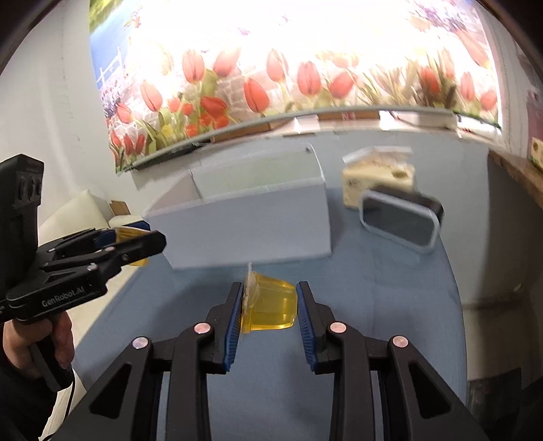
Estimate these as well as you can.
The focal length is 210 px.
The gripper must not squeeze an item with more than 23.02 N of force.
From this vantage point, how far off is the spot near (377, 176)? A rough figure will do. About 13 inches
How far off is pixel (322, 258) from whoever took this picture? A rough figure will do. About 12 inches
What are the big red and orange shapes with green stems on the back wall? Tulips
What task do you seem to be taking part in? Handling small items at a table, perhaps to pack them into a box.
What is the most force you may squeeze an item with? 23.02 N
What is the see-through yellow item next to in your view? Your black gripper fingers
How much further from the lens than pixel (189, 335) is pixel (235, 77)? A rough figure will do. About 16 inches
Distance of pixel (163, 289) from the lens? A rough figure will do. About 12 inches
